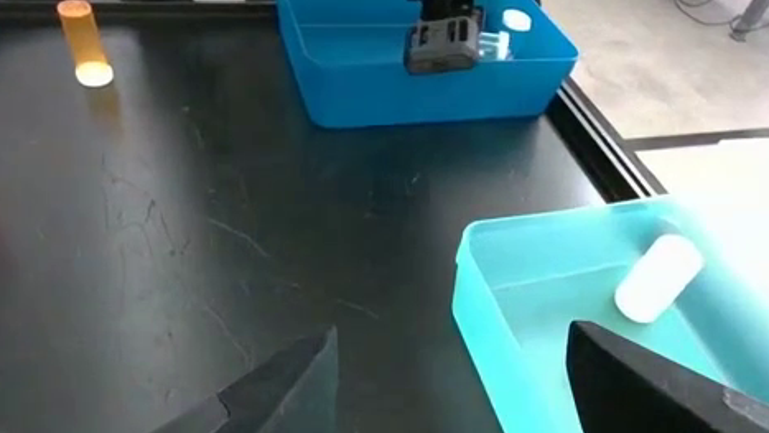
**longest dimension the white bottle near (664, 272)
A rough figure will do.**
That's around 0.07 m.

**From the camera, how far is the teal bin near (542, 262)? A rough figure will do.**
0.38 m from the camera.

**How wide should I open the fingers to get around the white bottle near (664, 272)? A rough figure will do.**
About 0.03 m across.

**Depth reading at the white bottle near (664, 272)? A rough figure will do.**
Around 0.35 m.

